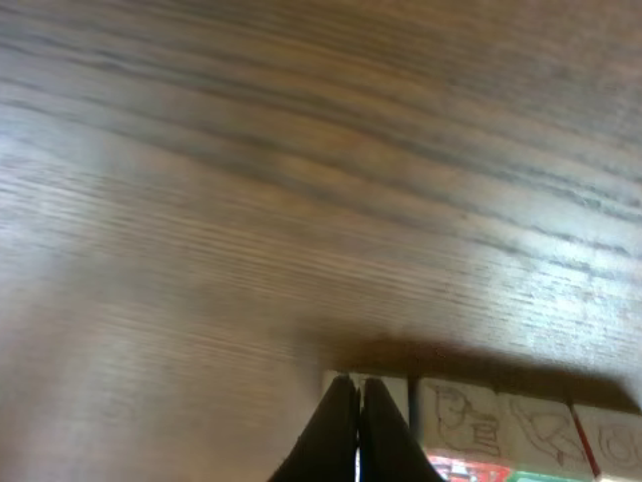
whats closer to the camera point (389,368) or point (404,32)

point (404,32)

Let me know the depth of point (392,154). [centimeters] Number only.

10.6

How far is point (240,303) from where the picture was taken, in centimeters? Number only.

14.3

